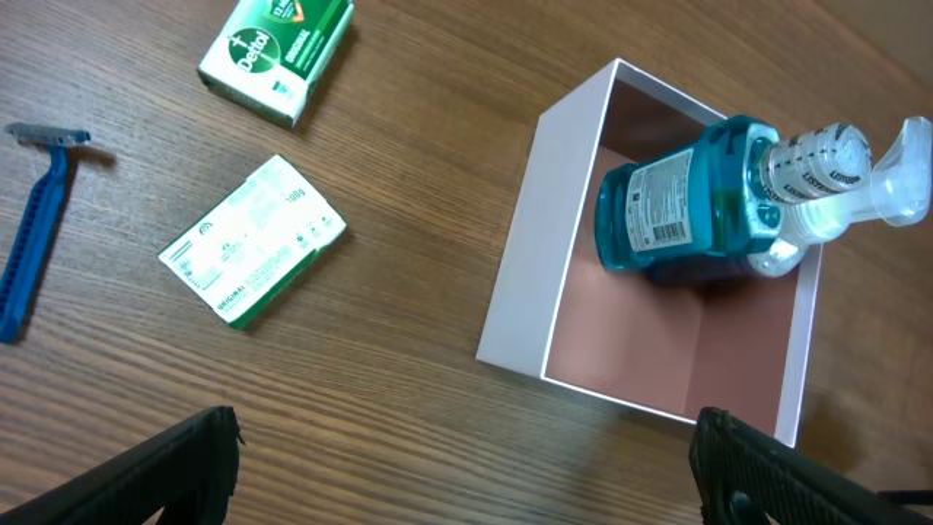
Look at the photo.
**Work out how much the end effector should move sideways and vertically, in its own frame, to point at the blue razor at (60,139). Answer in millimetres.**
left: 209 / up: 24

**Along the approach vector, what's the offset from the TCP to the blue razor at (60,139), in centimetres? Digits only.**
17.3

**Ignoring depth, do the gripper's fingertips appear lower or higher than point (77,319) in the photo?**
lower

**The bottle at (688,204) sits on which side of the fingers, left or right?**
right

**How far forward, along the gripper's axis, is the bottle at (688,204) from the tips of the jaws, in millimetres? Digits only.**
191

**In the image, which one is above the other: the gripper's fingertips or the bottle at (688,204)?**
the bottle at (688,204)

